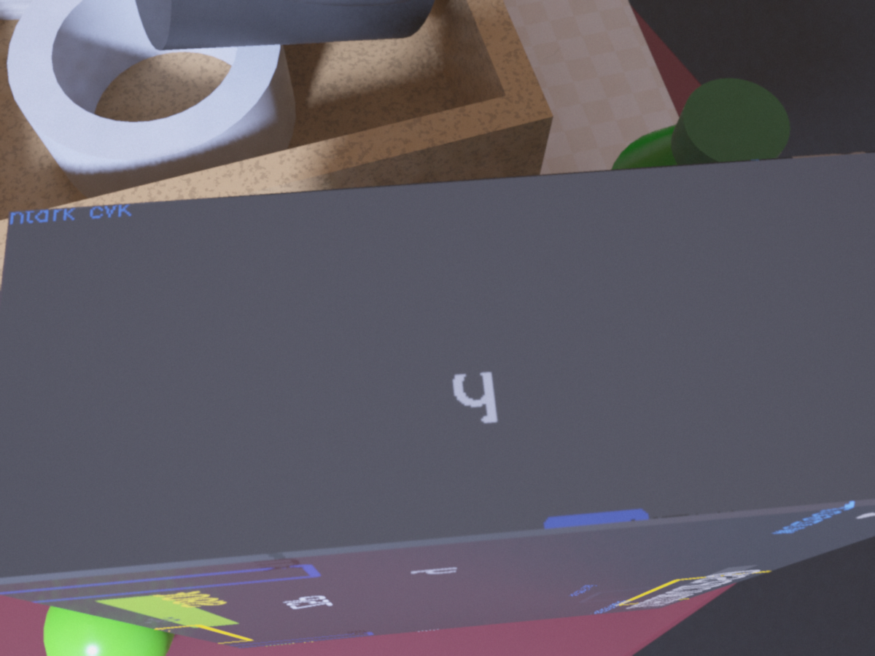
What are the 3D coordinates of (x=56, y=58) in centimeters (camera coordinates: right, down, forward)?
(-15.9, -11.2, 36.0)

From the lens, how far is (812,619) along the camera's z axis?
1.079 m

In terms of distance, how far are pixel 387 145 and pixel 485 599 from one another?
6.52 inches

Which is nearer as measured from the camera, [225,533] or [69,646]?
[225,533]

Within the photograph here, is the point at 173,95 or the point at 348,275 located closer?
the point at 348,275

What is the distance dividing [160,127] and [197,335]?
0.747 ft

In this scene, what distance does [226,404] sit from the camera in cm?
13.7

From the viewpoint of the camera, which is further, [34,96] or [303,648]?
[34,96]

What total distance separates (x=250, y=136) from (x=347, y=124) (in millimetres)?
58

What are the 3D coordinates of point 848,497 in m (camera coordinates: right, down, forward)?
(0.063, 0.026, 0.133)

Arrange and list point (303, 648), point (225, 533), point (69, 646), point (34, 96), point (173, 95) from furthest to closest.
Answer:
point (173, 95), point (34, 96), point (303, 648), point (69, 646), point (225, 533)

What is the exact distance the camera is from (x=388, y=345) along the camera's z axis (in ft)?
0.462

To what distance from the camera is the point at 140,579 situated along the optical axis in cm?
13.4

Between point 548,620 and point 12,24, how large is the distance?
371 millimetres

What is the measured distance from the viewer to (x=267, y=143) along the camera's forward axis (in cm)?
37.3

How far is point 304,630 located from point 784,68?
1393 millimetres

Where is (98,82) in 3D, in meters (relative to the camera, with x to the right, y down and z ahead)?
(-0.157, -0.114, 0.400)

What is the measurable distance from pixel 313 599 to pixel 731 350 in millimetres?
102

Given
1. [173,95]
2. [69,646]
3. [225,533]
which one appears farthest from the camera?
[173,95]

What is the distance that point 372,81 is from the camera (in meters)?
0.412

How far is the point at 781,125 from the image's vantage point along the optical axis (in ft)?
0.799

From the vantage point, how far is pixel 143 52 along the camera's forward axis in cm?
41.0

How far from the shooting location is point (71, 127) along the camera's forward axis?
0.342 metres
